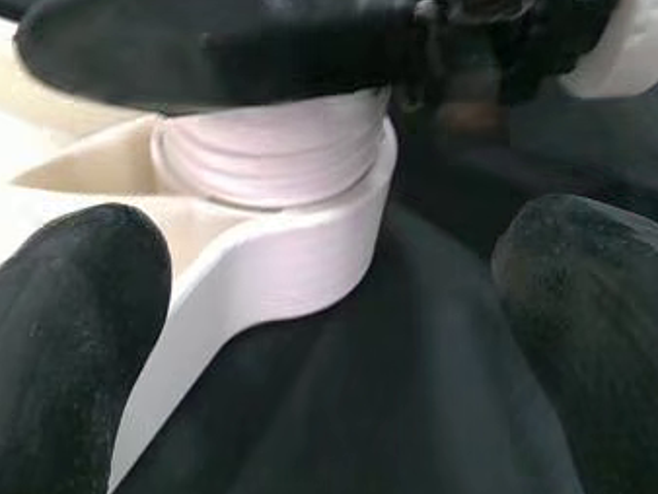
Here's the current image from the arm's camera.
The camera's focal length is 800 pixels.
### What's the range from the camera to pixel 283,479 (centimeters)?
about 14.9 centimeters

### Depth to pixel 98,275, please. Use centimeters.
about 8.0 centimeters

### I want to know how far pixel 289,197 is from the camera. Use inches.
about 6.2 inches

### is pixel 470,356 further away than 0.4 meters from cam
no

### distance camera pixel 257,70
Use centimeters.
about 11.4 centimeters

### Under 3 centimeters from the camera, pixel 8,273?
no

